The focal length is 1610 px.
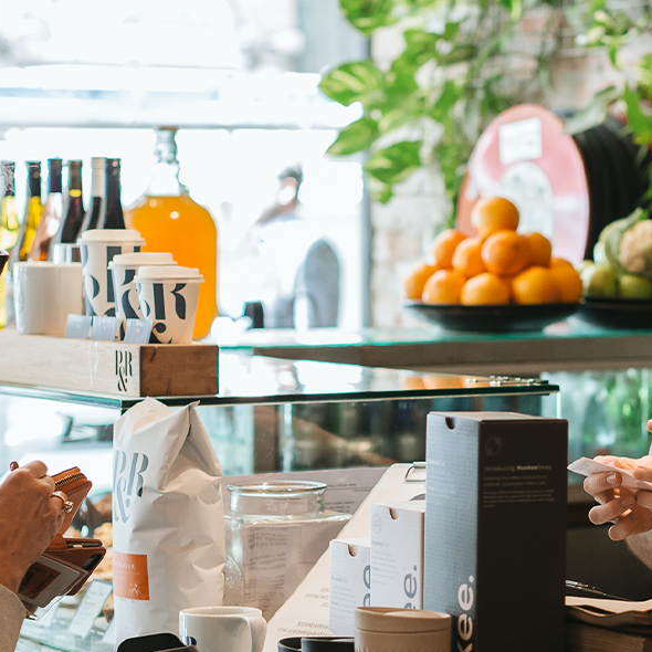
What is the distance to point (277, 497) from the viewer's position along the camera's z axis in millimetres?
1940

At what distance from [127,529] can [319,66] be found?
188 inches

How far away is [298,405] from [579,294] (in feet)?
4.93

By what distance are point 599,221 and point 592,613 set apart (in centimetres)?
297

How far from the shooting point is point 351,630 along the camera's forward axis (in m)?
1.66

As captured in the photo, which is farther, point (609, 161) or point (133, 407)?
point (609, 161)

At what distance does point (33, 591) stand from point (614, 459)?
0.59 m

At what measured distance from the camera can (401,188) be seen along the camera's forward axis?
5880 millimetres

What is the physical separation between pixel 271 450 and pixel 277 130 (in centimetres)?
435

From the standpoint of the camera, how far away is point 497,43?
5263mm

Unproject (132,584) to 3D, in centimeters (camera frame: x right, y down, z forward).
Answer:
(-22, 29, 182)

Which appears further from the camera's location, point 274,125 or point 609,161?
point 274,125

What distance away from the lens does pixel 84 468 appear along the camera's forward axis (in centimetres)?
221

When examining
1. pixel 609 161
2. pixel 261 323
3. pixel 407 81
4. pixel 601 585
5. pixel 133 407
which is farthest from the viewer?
pixel 407 81

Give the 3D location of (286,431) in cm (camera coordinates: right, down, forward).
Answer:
(-5, 13, 206)

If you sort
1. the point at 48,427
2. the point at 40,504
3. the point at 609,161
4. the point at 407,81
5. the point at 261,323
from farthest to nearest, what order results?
1. the point at 407,81
2. the point at 609,161
3. the point at 261,323
4. the point at 48,427
5. the point at 40,504

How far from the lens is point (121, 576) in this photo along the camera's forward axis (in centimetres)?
184

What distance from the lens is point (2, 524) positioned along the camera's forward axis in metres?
1.47

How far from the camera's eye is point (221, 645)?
5.58 ft

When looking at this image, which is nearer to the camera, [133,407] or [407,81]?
[133,407]

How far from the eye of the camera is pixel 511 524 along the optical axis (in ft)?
4.44

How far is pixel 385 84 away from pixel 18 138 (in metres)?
1.44

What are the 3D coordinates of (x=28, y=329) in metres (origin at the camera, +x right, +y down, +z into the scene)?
(-0.41, 0.01, 2.24)
